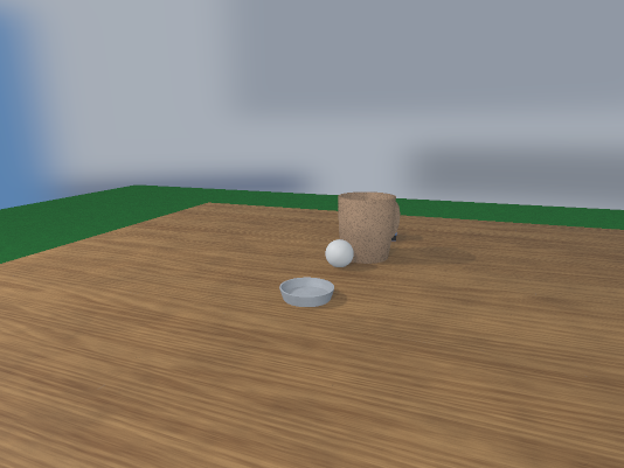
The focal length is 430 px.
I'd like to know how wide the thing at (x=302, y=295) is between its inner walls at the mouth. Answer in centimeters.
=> 6 cm
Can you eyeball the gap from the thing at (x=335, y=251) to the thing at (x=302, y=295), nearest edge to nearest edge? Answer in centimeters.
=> 7 cm
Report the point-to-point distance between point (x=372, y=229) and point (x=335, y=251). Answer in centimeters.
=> 6 cm
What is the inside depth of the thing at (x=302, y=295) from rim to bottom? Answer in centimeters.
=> 1 cm
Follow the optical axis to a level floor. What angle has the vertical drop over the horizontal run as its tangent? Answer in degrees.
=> 14°
